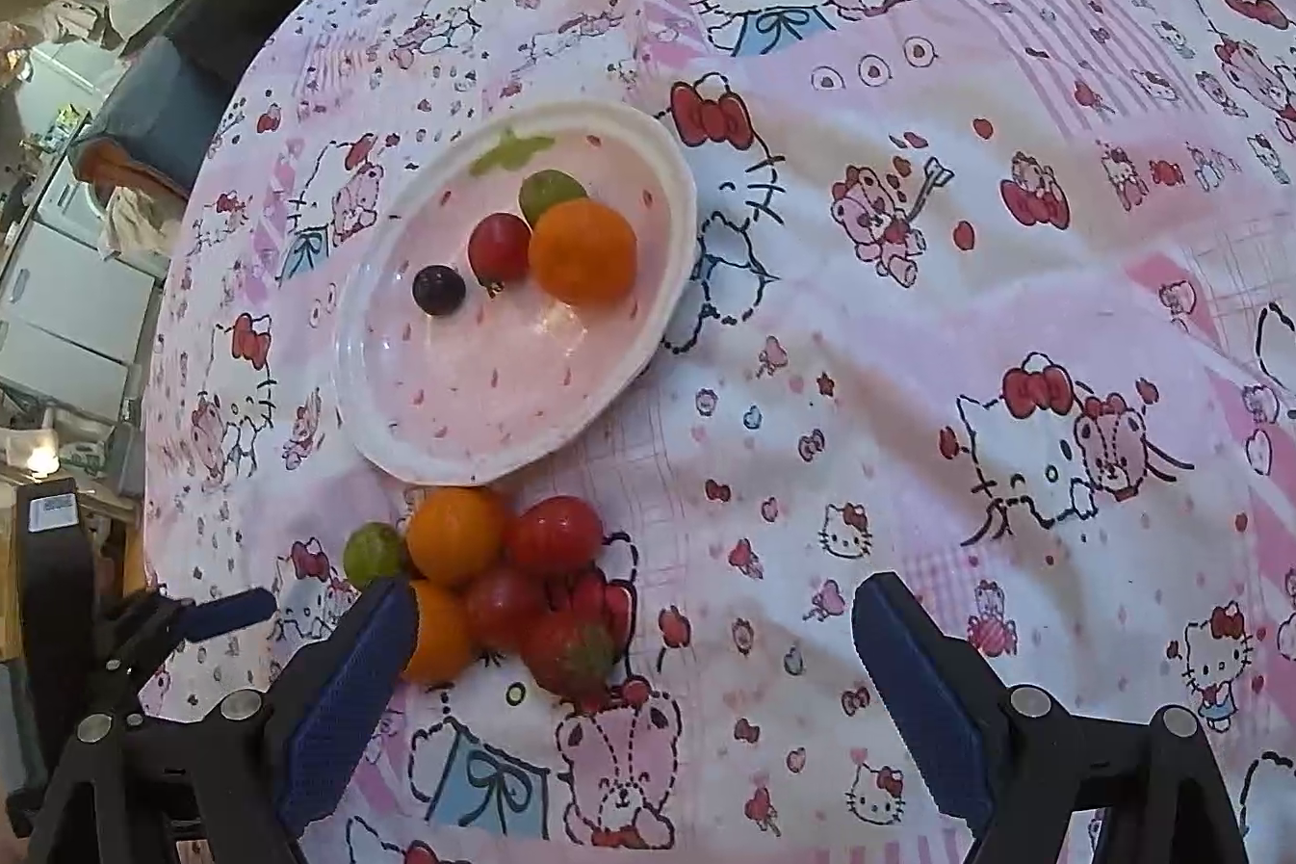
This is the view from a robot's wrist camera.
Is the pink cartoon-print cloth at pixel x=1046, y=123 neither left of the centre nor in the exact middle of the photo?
yes
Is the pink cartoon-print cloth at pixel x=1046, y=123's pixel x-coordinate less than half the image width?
no
